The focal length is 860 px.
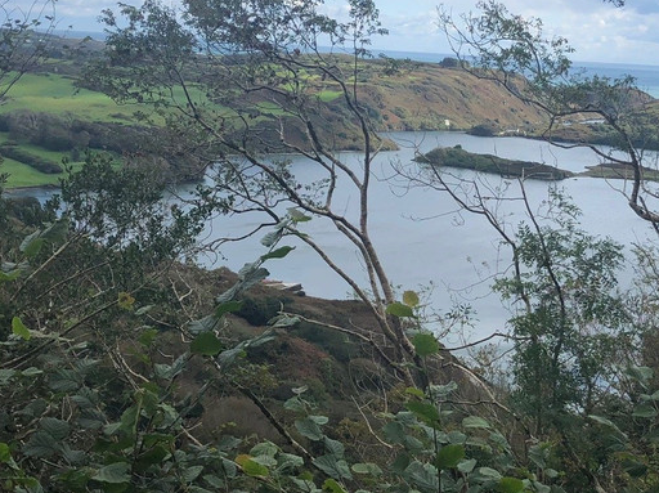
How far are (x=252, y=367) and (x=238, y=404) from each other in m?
7.76

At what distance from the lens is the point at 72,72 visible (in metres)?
11.3

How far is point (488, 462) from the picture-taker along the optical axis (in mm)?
1433

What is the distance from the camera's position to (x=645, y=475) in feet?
6.00

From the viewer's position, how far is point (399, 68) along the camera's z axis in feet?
39.4

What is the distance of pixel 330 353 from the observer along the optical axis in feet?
44.0

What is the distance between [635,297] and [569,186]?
184 centimetres

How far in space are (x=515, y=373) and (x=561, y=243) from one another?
6.11ft

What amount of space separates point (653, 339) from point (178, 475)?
9836 mm

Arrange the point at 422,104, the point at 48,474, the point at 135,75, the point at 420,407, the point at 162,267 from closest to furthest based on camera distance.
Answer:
1. the point at 420,407
2. the point at 48,474
3. the point at 162,267
4. the point at 135,75
5. the point at 422,104

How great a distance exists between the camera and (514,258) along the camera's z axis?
954cm

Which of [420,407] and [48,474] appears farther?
[48,474]

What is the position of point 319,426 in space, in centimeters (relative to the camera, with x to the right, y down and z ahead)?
(-1, 27, 133)

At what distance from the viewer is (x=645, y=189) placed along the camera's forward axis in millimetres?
9370

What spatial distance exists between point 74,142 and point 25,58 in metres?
5.10

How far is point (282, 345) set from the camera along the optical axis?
41.2 feet

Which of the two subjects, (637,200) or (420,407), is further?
(637,200)

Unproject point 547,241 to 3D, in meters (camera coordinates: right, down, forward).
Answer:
(2.43, -0.06, 9.41)

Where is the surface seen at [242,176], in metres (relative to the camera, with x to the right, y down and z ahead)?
(-1.09, -0.91, 11.30)

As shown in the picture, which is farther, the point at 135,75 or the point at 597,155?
the point at 135,75

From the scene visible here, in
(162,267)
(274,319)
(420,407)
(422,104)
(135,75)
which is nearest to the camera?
(420,407)

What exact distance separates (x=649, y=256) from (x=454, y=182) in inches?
112

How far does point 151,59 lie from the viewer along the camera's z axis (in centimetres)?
1170
